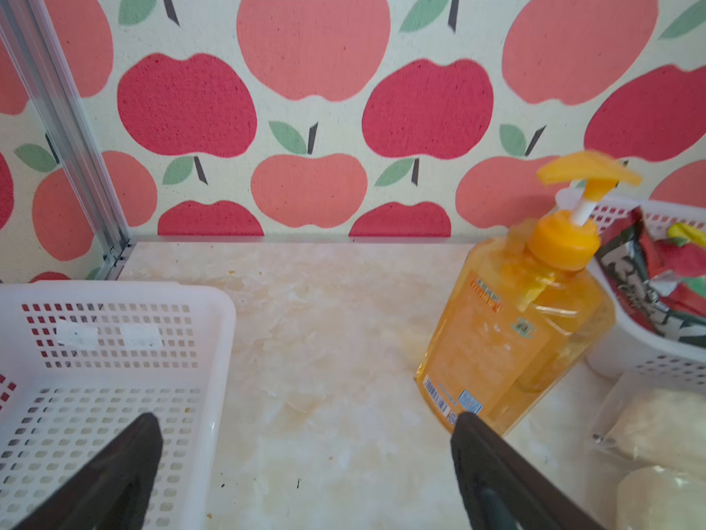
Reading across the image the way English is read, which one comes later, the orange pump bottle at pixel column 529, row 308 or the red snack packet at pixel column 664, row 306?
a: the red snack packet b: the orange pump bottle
a
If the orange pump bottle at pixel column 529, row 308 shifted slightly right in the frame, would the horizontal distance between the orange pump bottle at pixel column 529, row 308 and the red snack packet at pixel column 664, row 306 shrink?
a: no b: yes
b
